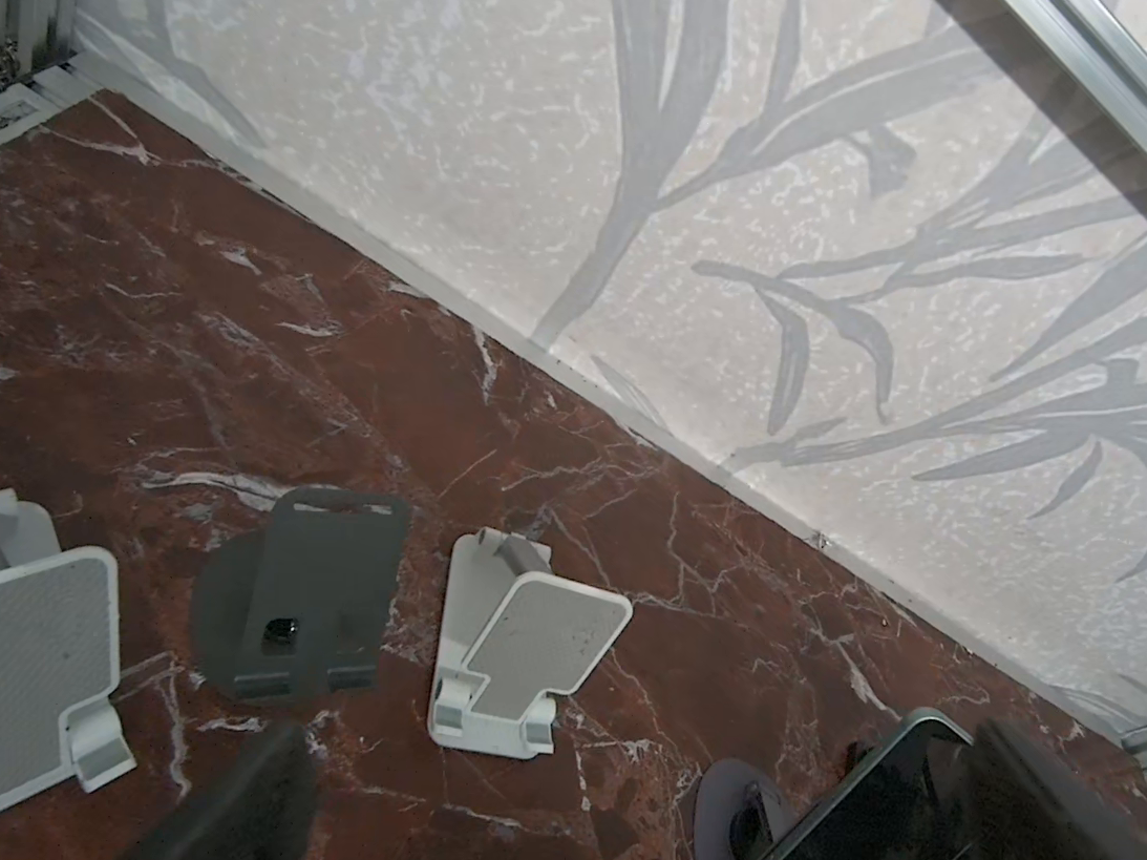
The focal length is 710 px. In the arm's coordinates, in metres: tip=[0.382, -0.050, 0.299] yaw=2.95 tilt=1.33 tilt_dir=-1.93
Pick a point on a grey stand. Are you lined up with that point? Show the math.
Grey stand: at (311, 595)
Going straight down, the gripper lands: below the picture
Offset right in the picture ≈ -0.010 m
Offset up in the picture ≈ 0.123 m
Picture right, in the arm's axes = (cos(yaw), sin(yaw)) = (cos(2.95), sin(2.95)) = (-0.982, 0.190)
Picture up, in the arm's axes = (-sin(yaw), cos(yaw)) = (-0.190, -0.982)
Move = offset right · picture right + offset up · picture up = -0.010 · (-0.982, 0.190) + 0.123 · (-0.190, -0.982) = (-0.014, -0.123) m
Goal = tip + move = (0.382, -0.050) + (-0.014, -0.123) = (0.368, -0.173) m
Distance to move = √((-0.014)² + (-0.123)²) = 0.124 m
Lined up (within 0.02 m)? 0.124 ≥ 0.02, so no
